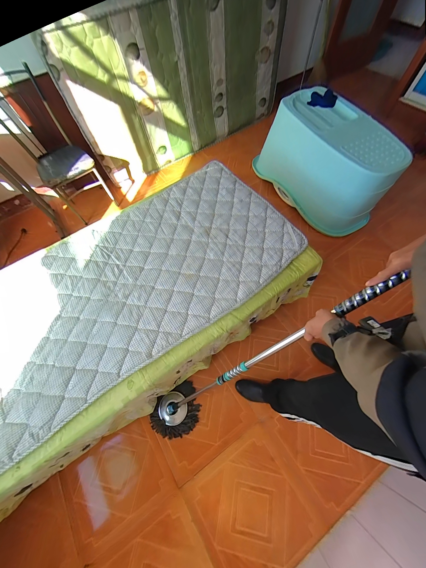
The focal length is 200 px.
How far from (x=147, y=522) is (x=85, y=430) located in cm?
57.6

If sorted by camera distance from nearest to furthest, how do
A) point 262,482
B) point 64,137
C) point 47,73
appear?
point 262,482
point 47,73
point 64,137

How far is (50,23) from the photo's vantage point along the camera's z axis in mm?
959

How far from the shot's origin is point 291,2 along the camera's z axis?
163.3 cm

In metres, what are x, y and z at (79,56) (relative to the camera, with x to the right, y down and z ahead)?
(-0.784, -1.333, 1.167)

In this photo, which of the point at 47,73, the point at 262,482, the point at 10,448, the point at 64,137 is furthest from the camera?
the point at 64,137

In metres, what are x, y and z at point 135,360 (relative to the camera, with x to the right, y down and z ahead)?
(-0.326, 0.318, 0.832)

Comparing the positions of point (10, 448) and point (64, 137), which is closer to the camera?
point (10, 448)

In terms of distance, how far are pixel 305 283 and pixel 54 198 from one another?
85.31 inches

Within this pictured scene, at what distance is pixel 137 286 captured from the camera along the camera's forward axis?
3.253 feet

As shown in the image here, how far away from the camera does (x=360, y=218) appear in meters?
1.453

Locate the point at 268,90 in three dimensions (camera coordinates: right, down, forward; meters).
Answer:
(0.573, -1.999, 2.058)

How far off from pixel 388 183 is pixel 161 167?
1816mm

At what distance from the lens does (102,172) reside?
5.442ft

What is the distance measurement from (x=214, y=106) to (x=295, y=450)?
2.749m

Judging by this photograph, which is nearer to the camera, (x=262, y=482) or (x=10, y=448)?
(x=10, y=448)

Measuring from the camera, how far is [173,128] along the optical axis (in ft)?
6.045

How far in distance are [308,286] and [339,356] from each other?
0.839 m

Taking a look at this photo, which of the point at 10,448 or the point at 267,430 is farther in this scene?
the point at 267,430

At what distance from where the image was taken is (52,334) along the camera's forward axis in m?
0.899

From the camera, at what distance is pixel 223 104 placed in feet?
6.357

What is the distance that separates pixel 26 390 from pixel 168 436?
0.675m

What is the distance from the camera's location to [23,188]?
1.477 m
